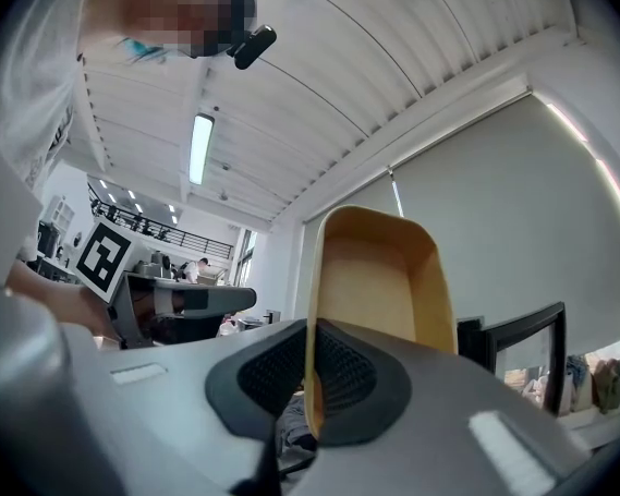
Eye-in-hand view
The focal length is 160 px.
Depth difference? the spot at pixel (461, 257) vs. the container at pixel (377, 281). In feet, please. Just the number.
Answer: 2.7
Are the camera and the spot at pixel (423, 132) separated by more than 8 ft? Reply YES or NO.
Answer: NO
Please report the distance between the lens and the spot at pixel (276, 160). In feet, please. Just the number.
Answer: 7.2
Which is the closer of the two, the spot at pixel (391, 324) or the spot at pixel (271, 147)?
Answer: spot at pixel (391, 324)
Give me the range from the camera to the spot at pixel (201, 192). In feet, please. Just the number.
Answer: 9.5
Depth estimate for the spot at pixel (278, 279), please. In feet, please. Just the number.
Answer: 9.7
